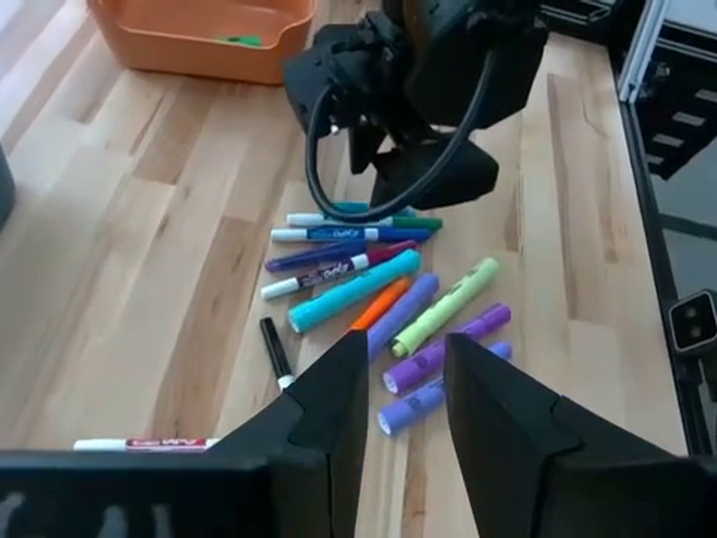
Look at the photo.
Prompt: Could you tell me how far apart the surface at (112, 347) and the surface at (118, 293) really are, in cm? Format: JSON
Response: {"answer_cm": 4.2}

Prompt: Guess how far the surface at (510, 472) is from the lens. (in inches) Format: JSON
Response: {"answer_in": 2.8}

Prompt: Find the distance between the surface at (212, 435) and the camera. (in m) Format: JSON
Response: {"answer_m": 0.322}

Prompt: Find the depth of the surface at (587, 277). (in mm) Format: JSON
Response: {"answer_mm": 447}

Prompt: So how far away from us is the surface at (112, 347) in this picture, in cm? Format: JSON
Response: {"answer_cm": 34.0}

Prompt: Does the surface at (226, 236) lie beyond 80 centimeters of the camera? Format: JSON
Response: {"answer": false}

